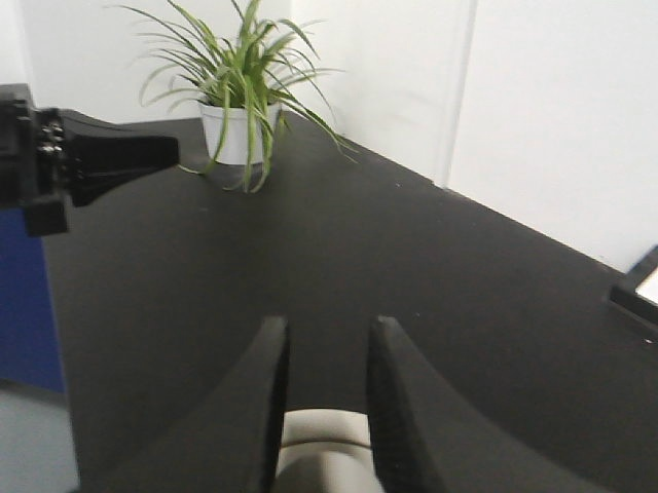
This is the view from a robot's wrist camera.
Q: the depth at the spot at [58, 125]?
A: 32.6 cm
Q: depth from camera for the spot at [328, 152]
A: 124.9 cm
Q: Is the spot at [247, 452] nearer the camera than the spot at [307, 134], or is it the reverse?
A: the spot at [247, 452]
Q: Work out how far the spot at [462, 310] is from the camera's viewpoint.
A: 66.4 cm
